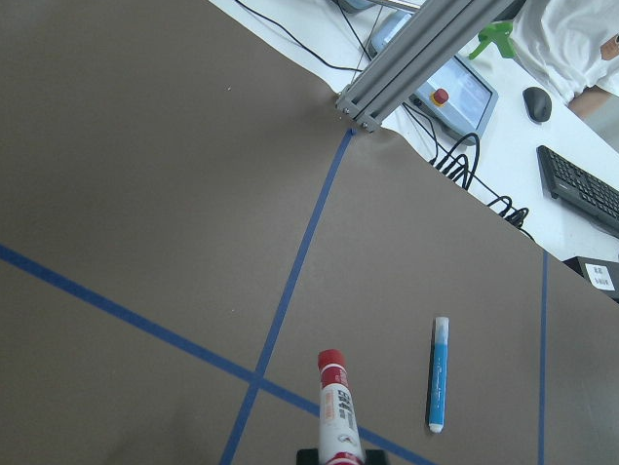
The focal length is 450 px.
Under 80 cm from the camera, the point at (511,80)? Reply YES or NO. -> NO
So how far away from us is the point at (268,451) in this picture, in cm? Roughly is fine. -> 40 cm
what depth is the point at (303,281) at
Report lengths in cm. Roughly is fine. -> 49 cm
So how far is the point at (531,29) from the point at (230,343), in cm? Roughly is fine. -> 154 cm
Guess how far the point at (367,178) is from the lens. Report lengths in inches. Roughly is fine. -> 24 in
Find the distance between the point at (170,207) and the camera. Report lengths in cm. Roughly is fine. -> 45 cm
